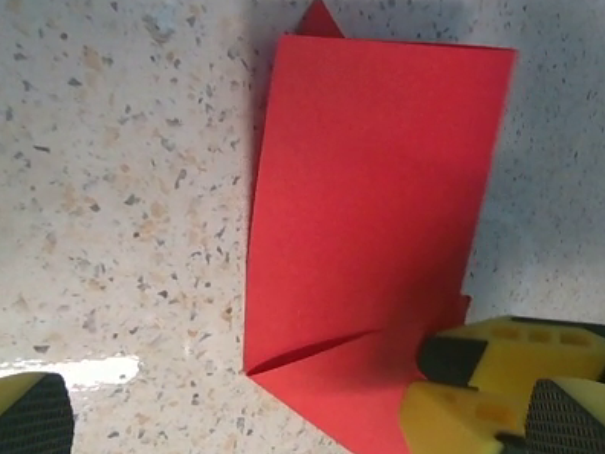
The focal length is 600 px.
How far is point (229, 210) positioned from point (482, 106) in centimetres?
9.5

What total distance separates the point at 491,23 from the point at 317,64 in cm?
10.3

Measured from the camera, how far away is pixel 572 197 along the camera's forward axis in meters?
0.32

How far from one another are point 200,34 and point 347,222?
7.4 centimetres

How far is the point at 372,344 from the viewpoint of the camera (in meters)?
0.21

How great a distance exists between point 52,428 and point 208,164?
0.246 feet

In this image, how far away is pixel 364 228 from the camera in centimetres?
18.8

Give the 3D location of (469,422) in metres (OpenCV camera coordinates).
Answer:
(0.047, 0.055, 0.172)

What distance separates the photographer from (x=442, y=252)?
0.703ft

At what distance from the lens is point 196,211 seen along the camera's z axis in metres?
0.15

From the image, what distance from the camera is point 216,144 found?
14.9 cm

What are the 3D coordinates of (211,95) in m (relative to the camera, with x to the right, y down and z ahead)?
(-0.022, -0.032, 0.144)

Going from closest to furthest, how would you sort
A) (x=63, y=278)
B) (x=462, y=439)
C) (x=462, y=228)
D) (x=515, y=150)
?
1. (x=63, y=278)
2. (x=462, y=439)
3. (x=462, y=228)
4. (x=515, y=150)

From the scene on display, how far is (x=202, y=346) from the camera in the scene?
16.3cm

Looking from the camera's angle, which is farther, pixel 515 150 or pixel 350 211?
pixel 515 150

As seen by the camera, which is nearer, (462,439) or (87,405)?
(87,405)

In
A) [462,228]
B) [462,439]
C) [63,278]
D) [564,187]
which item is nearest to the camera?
[63,278]

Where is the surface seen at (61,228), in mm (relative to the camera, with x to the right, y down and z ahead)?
(-52, 0, 126)

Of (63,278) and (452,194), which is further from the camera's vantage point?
(452,194)

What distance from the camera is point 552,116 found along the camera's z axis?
11.14 inches

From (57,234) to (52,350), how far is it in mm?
27

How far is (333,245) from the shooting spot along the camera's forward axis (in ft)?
0.60

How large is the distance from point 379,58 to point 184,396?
0.355 ft
